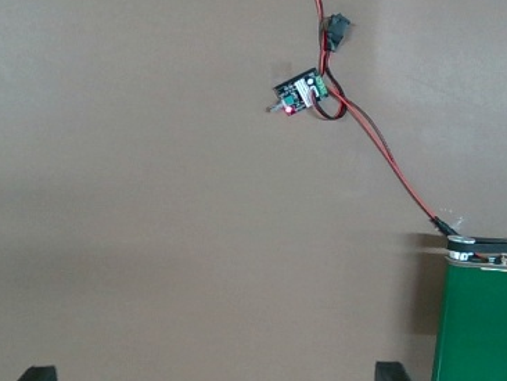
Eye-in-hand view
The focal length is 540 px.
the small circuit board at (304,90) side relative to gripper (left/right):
Right.
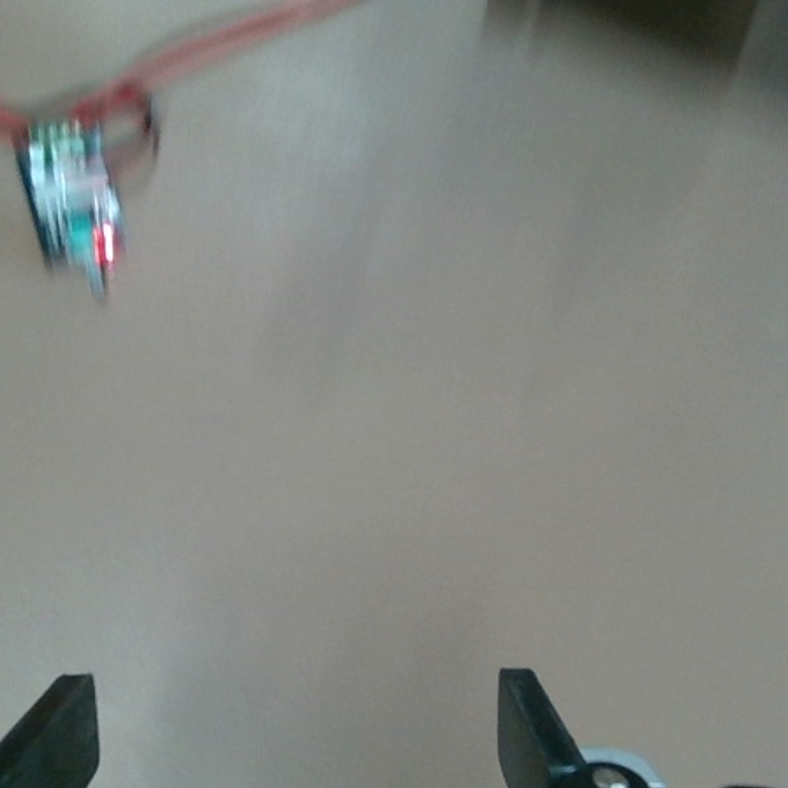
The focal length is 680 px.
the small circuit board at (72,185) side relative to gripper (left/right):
Left.
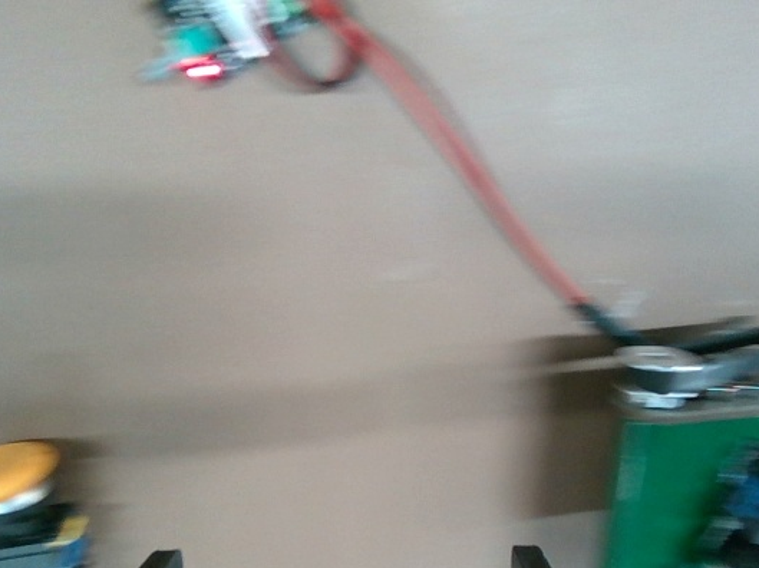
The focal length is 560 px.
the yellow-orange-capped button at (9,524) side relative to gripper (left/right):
Left.
